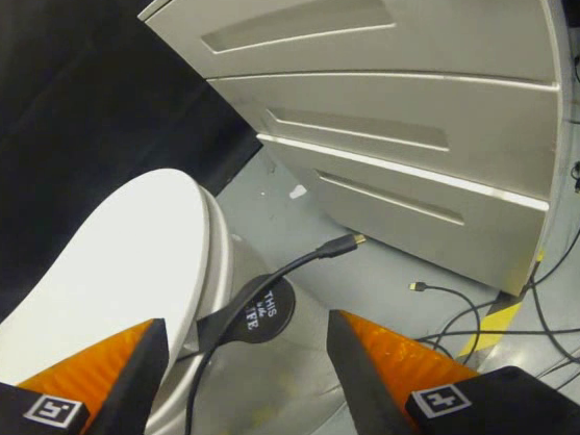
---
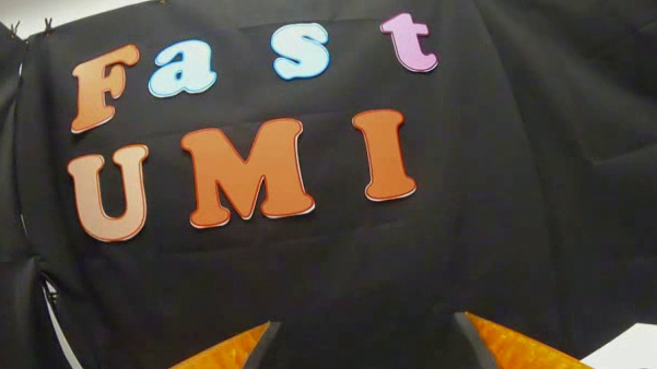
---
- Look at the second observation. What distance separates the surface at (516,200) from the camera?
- The camera sees the surface at (516,200) at a depth of 117.4 cm.
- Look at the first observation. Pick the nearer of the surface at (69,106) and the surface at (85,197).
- When the surface at (69,106) and the surface at (85,197) are compared by distance to the camera, the closer is the surface at (69,106).
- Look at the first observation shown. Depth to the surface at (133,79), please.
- The camera sees the surface at (133,79) at a depth of 86.3 cm.
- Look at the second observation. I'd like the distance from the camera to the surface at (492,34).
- Along the camera's viewing axis, the surface at (492,34) is 133.6 cm out.
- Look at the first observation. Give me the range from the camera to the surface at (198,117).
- The camera is separated from the surface at (198,117) by 106.9 cm.
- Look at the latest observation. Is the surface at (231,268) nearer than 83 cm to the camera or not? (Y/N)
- N
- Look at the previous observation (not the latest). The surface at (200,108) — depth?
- The z-distance from the camera to the surface at (200,108) is 105.7 cm.
